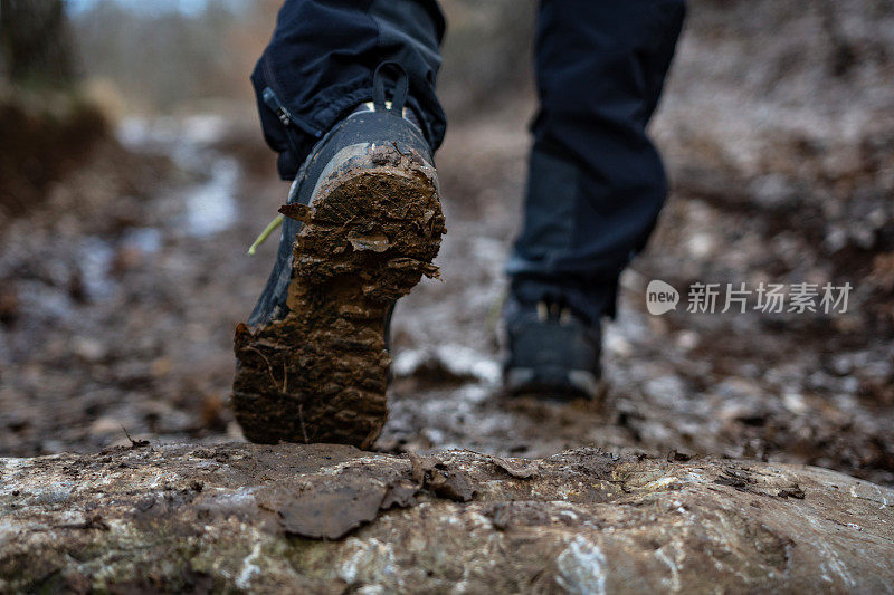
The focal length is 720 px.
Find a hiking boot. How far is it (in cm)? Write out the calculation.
Pixel: (340, 282)
Opposite edges: (286, 440), (403, 78)
Size in pixels = √((403 - 286)² + (440 - 78)²) = 380 px
Actual size ≈ 28.0 cm
Distance from the camera = focal length × actual size / size in pixels = 720 × 28.0 / 380 = 53.1 cm
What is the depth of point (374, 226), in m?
0.51
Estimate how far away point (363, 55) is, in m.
0.56
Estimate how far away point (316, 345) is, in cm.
54.1
